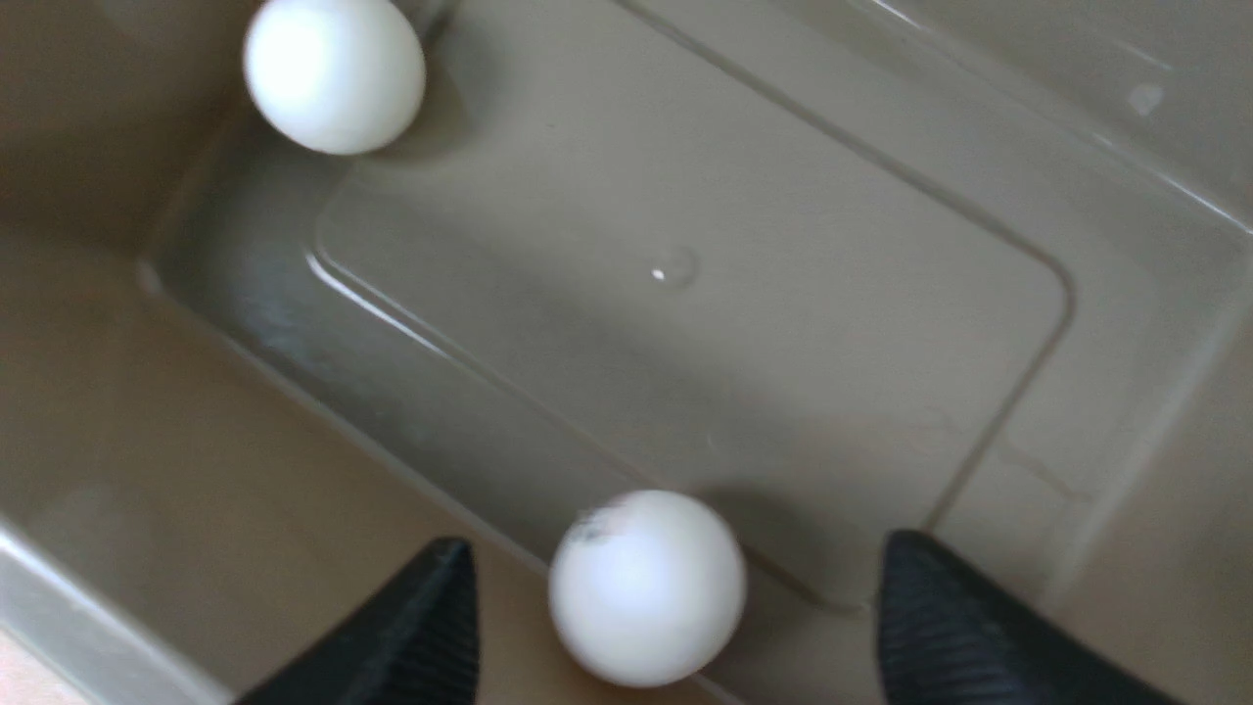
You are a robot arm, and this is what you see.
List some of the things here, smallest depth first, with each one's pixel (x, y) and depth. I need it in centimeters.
1. white ball: [646, 589]; 17.6 cm
2. white ball: [333, 76]; 20.2 cm

